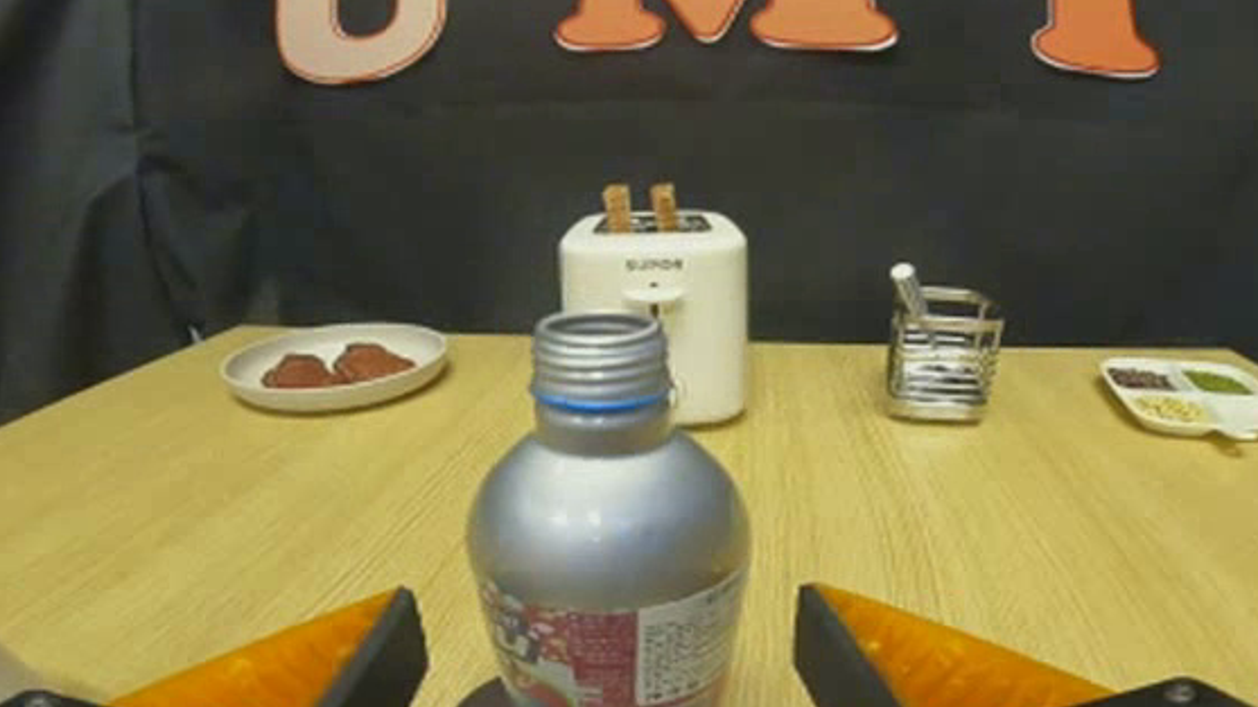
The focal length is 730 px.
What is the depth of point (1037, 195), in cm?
63.8
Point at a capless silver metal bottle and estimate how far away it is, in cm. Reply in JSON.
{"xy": [613, 513], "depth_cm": 16.1}
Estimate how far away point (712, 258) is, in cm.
51.9
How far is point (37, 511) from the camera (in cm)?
40.8
